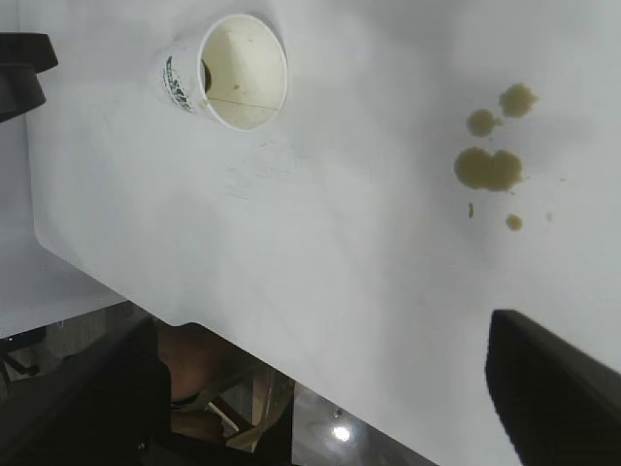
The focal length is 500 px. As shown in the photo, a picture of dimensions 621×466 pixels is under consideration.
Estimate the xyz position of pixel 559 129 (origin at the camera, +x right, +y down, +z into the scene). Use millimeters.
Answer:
(142, -54, 290)

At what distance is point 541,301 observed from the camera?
31.0cm

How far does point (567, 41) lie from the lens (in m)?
0.280

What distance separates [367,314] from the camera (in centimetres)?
38.8

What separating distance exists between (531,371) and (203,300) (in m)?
0.436

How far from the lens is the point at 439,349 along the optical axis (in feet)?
1.166

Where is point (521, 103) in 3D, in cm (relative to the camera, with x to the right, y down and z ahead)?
(12.4, -7.1, 30.0)

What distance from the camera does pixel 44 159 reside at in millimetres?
671

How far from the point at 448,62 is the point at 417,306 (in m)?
0.169

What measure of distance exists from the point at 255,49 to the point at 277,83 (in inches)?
1.34

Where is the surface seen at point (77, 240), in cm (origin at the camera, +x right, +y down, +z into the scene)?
(-30.2, 2.3, 64.0)

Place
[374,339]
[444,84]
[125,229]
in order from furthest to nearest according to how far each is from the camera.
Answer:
[125,229], [374,339], [444,84]

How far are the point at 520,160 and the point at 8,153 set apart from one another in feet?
2.347

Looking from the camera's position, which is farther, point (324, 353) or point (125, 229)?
point (125, 229)

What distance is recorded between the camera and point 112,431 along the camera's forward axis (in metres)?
0.097

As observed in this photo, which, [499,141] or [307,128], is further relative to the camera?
[307,128]

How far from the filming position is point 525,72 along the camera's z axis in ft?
0.969

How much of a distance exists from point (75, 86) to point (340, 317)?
1.443 ft

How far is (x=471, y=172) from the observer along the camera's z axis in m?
0.325

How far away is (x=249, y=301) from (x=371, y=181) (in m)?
0.174

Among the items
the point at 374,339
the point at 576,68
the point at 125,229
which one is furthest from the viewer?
the point at 125,229

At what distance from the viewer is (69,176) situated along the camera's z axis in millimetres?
635
